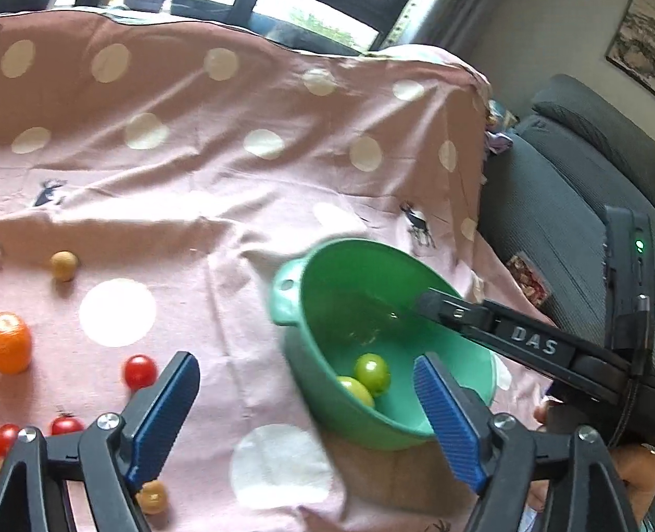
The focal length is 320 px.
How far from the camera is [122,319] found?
224mm

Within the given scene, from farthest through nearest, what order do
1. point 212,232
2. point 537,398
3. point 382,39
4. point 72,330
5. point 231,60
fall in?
point 382,39
point 231,60
point 537,398
point 212,232
point 72,330

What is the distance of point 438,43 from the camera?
1010 mm

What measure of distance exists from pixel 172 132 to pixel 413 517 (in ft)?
1.786

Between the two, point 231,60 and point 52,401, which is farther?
point 231,60

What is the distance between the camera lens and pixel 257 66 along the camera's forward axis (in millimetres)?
504

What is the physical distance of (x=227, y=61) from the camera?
46.6 centimetres

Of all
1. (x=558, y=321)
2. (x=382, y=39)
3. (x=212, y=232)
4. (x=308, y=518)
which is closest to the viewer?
(x=308, y=518)

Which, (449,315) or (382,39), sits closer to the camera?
(449,315)

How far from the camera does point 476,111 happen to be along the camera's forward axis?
621 mm

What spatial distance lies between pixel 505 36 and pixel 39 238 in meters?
1.572

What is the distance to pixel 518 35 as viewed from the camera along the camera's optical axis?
0.886 meters

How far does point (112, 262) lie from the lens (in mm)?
249

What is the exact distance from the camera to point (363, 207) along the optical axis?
21.58 inches

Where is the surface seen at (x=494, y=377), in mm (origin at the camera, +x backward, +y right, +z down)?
(-251, 154, 100)

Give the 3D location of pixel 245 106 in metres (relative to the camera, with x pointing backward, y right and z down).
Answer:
(-0.494, -0.139, -0.278)

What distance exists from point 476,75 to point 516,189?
306mm

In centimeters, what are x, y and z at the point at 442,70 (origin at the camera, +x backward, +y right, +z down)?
(-59.8, 26.9, -44.8)

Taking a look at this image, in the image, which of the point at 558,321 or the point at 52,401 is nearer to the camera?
the point at 52,401

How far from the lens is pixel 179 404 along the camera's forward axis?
91 mm

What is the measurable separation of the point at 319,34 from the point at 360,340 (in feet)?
4.436

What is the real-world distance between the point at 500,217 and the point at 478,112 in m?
0.259

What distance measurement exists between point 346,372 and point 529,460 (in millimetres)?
240
